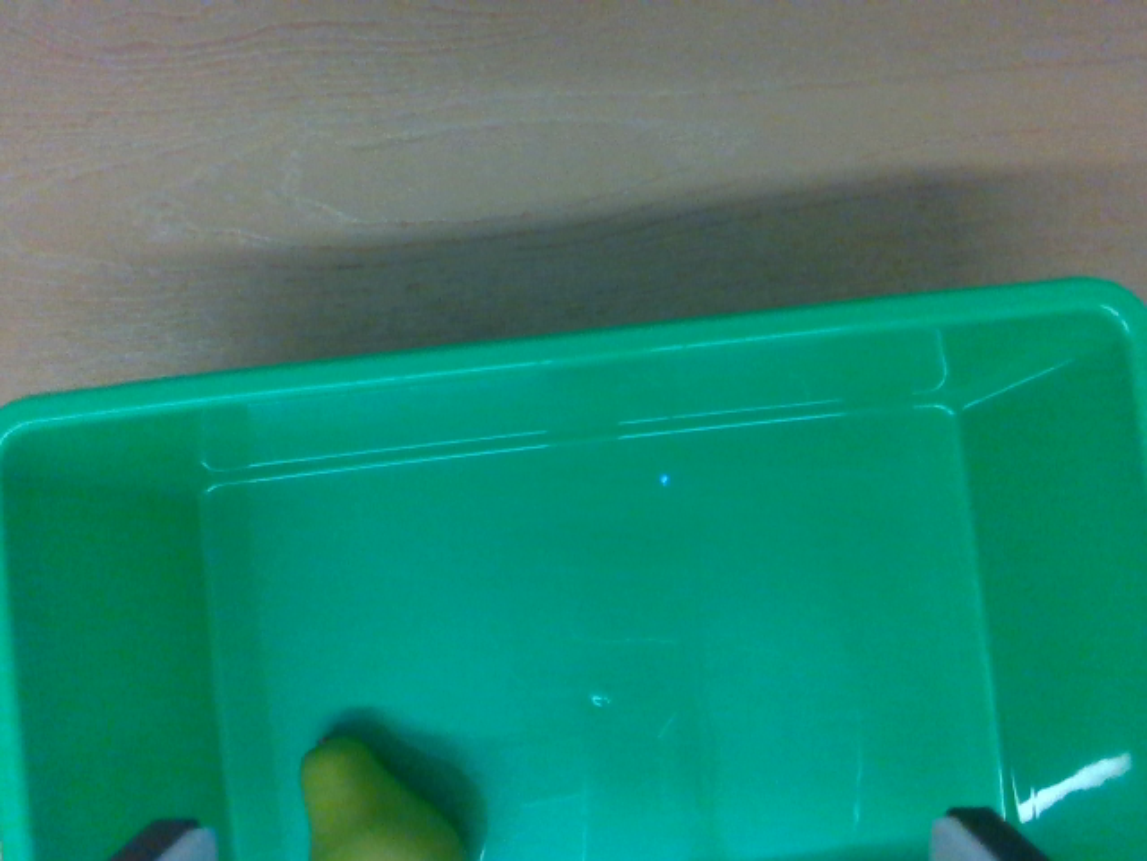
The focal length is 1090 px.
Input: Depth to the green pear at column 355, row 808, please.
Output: Roughly 0.455 m.
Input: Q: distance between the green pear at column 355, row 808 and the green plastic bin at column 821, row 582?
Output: Roughly 0.222 m.
